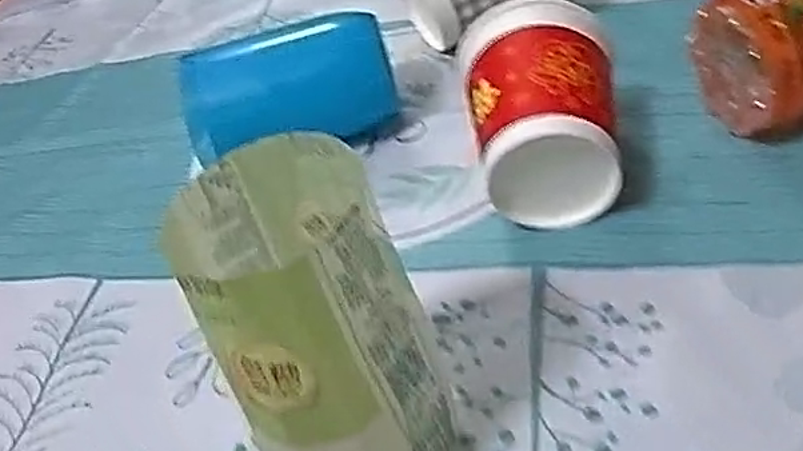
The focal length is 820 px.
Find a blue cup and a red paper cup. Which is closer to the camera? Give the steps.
Blue cup: at (322, 72), depth: about 37.5 cm
Red paper cup: at (536, 66), depth: about 31.3 cm
Comparison: 31.3 < 37.5
Closer to the camera: red paper cup
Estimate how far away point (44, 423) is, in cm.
30.7
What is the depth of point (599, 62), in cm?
32.5
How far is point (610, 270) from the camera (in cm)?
30.8
